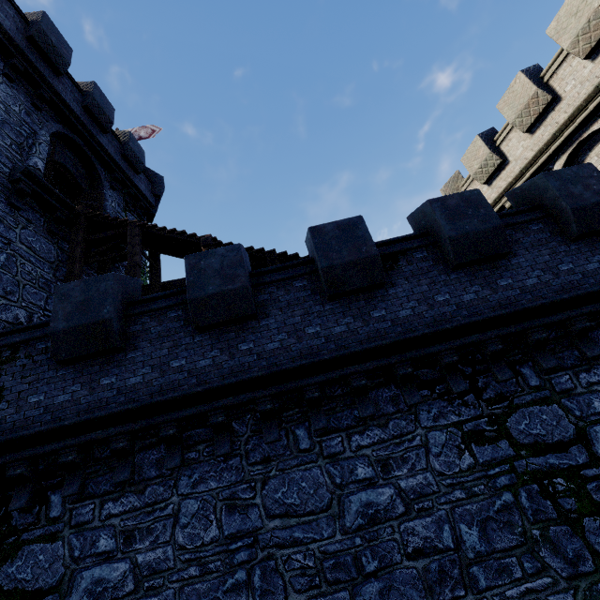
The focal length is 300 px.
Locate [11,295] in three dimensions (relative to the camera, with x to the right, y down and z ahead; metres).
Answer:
(-7.89, -0.12, 8.21)

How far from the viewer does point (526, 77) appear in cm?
1122

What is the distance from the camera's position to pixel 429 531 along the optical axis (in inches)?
211

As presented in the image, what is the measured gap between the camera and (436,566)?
16.9 feet

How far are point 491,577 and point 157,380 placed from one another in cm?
704

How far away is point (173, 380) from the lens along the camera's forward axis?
20.7ft

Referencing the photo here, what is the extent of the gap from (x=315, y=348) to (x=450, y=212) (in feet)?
14.9

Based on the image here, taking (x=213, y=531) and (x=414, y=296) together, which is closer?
(x=213, y=531)

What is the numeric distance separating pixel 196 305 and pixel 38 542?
5256 millimetres

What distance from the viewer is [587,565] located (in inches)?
199

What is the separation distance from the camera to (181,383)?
6.27 m

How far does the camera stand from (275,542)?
17.8 ft

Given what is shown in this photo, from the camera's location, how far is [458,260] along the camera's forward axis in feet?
22.3

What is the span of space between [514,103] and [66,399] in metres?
17.4

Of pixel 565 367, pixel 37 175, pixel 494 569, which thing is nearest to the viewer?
pixel 494 569

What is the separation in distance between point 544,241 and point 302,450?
7.42 m

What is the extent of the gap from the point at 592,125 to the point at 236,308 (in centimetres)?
1345

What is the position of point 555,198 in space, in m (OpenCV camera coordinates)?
(6.19, -2.46, 7.27)

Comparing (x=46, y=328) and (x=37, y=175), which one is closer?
(x=46, y=328)

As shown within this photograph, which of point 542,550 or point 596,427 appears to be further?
point 596,427

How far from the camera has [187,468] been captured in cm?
603

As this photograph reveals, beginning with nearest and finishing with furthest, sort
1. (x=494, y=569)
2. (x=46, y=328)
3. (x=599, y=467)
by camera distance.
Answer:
(x=494, y=569), (x=599, y=467), (x=46, y=328)

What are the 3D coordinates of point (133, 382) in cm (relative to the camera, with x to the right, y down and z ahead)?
(-351, 175, 634)
